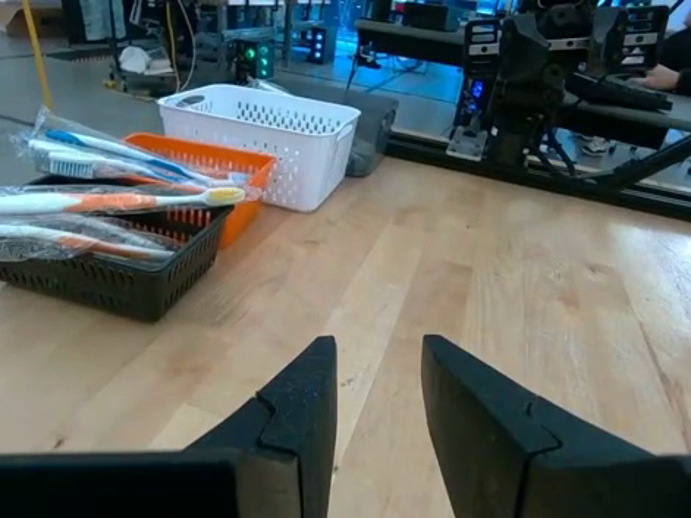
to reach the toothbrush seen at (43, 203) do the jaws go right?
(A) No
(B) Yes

A

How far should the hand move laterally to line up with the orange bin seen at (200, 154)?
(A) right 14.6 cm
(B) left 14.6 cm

B

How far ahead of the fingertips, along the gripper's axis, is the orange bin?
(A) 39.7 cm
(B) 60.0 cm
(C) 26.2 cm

A

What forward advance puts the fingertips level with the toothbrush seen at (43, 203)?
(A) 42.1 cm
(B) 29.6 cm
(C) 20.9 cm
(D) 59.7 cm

C

